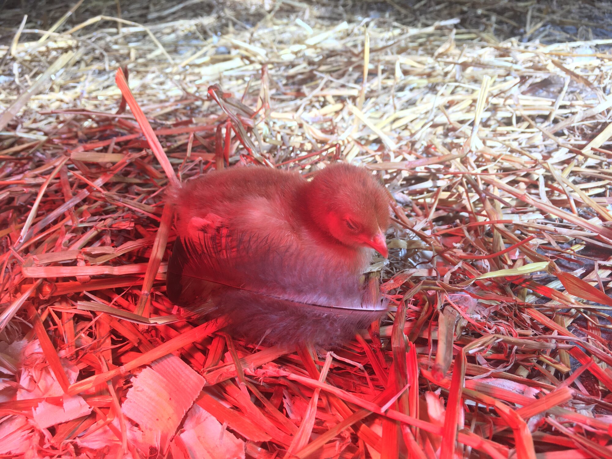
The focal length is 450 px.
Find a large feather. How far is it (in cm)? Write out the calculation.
Location: (268, 288)
Edge pixels: (169, 262), (380, 315)
Apparent size = √((380 - 169)² + (315 - 262)²) = 218 px
Real size ≈ 8.0 cm
Depth = focal length · real size / apparent size = 450 · 8.0 / 218 = 16.5 cm
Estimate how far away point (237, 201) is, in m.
0.174
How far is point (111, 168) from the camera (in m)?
0.231
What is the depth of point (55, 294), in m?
0.182
